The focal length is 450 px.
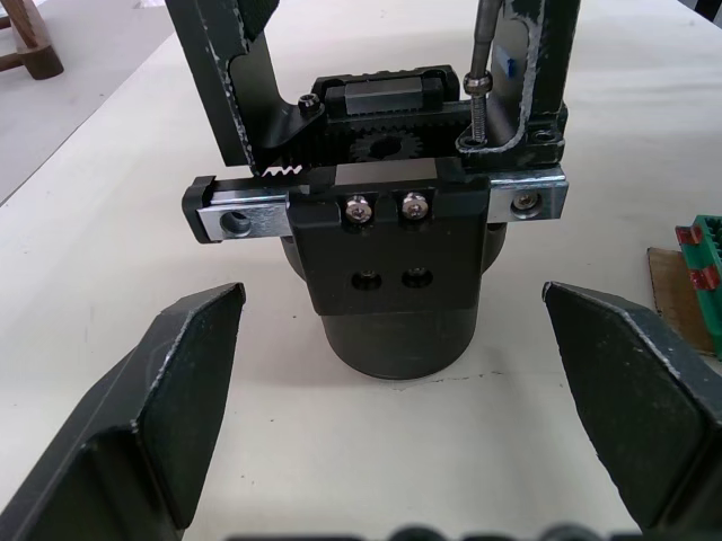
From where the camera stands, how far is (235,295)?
0.10 m

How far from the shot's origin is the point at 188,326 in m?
0.07

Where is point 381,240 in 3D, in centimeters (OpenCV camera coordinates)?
(0.4, -0.5, 8.0)

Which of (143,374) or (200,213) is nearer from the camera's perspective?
(143,374)

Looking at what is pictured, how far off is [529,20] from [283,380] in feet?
0.34

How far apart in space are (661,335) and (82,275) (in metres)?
0.18

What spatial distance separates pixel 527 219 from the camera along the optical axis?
84mm

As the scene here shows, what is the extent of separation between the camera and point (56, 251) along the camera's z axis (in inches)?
7.21

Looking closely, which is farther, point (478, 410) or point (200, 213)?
point (478, 410)

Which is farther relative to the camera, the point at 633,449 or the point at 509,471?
the point at 509,471

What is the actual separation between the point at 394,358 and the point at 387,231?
0.151 ft

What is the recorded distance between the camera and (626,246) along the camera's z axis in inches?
5.96

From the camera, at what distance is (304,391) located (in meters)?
0.12

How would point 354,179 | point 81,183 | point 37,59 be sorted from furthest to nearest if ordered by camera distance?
point 37,59 → point 81,183 → point 354,179

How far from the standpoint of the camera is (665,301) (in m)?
0.13

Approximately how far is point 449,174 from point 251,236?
4.2cm

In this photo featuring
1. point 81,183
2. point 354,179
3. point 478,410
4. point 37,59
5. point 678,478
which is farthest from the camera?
point 37,59

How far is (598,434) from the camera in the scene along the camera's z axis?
0.08 meters

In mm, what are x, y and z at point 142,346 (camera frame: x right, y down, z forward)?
(-33, 12, 68)

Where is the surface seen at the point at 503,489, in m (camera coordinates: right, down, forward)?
(0.033, 0.051, 0.100)

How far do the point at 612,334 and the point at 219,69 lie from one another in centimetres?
7.9

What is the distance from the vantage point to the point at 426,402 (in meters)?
0.12
